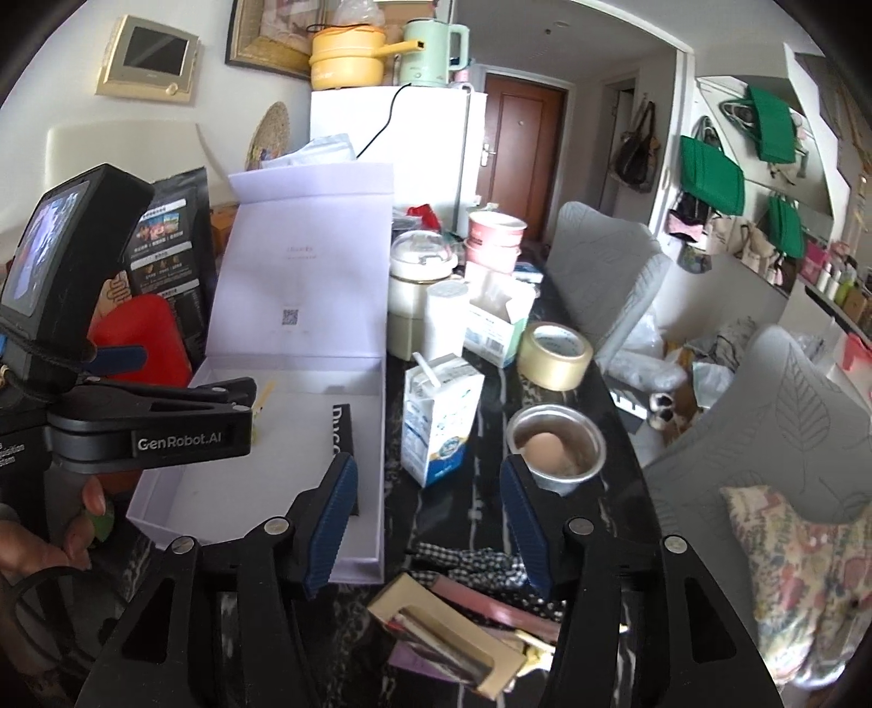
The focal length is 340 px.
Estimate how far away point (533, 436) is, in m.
0.32
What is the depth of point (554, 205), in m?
3.12
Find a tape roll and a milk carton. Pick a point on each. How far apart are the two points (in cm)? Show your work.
Tape roll: pixel (543, 355), depth ≈ 41.9 cm
Milk carton: pixel (437, 414), depth ≈ 24.7 cm
Gap across the image ≈ 15.3 cm
Depth gap = 41.9 − 24.7 = 17.2 cm
Total distance = √(gap across the image² + depth gap²) = √(15.3² + 17.2²) = 23.0 cm
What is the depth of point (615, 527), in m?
0.28
